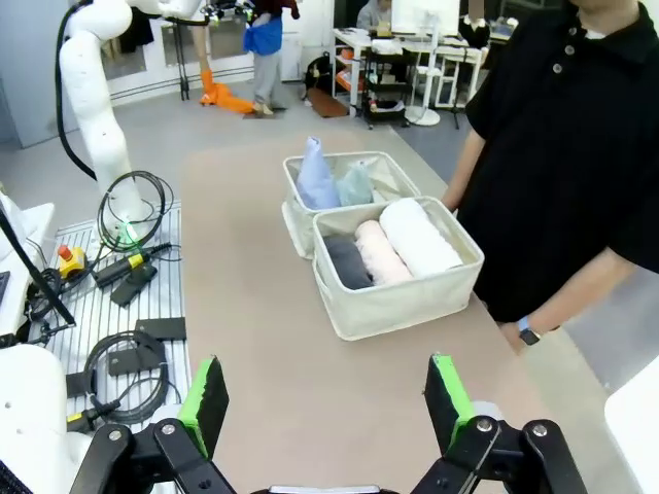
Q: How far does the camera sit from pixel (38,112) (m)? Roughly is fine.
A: 3.1 m
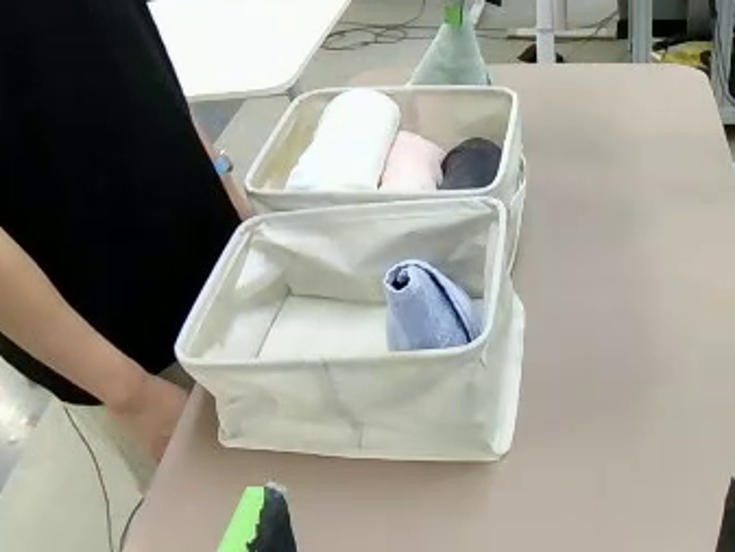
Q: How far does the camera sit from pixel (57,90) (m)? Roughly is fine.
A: 0.7 m
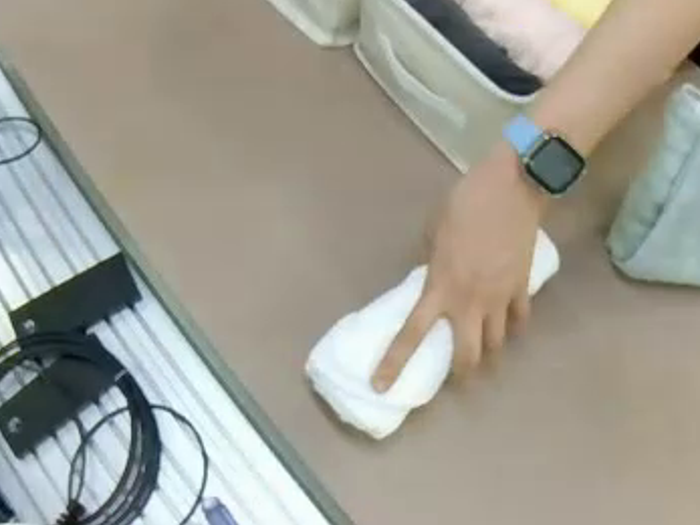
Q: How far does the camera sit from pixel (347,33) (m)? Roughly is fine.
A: 0.7 m
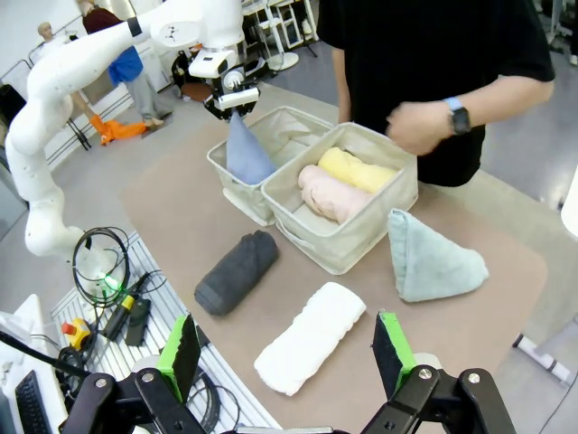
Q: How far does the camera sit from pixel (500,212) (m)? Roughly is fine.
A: 1.6 m
